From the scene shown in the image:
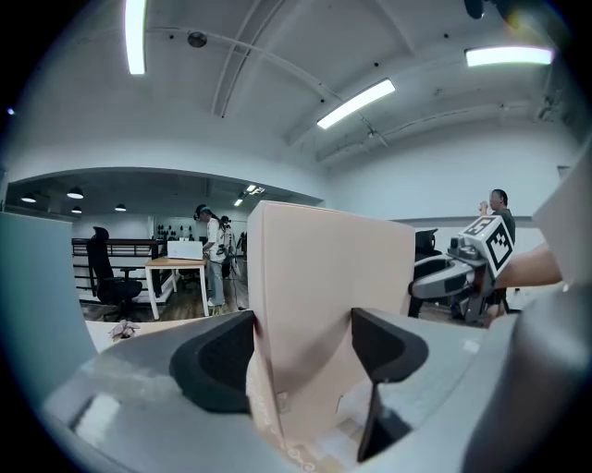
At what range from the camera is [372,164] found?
8.269 feet

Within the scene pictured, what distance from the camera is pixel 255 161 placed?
94.27 inches

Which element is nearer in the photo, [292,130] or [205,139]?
[205,139]

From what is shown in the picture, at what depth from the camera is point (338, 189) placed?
324.2 centimetres

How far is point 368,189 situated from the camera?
2.64m

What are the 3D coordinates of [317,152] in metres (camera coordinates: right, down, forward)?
(0.434, -2.277, 3.221)

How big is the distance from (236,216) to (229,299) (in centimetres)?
432.9

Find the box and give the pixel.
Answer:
(324, 295)

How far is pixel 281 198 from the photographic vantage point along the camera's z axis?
17.183ft

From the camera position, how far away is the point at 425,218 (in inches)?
73.09

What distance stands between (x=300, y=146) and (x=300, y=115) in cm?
85.7

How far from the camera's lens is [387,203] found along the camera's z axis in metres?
2.37

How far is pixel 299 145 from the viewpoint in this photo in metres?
2.92

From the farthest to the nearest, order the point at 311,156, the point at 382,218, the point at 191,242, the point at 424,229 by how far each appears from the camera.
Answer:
the point at 311,156 → the point at 382,218 → the point at 424,229 → the point at 191,242

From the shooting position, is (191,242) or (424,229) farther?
(424,229)

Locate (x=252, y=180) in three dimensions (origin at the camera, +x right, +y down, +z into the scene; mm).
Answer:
(-883, -1127, 2389)

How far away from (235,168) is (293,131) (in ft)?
5.05

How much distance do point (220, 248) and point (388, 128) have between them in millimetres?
3418
